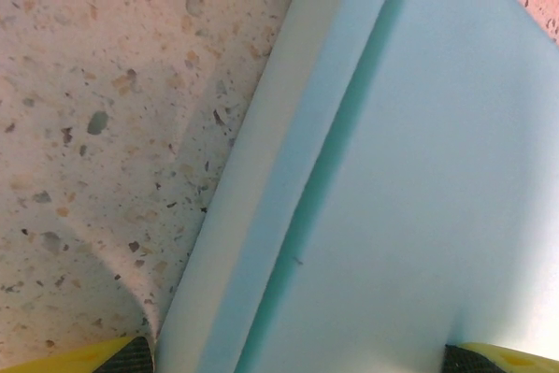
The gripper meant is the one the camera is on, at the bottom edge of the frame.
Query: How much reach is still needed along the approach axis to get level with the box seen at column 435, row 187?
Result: 0.9 centimetres.
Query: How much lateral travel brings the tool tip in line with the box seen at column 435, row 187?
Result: Right: 3.0 centimetres.
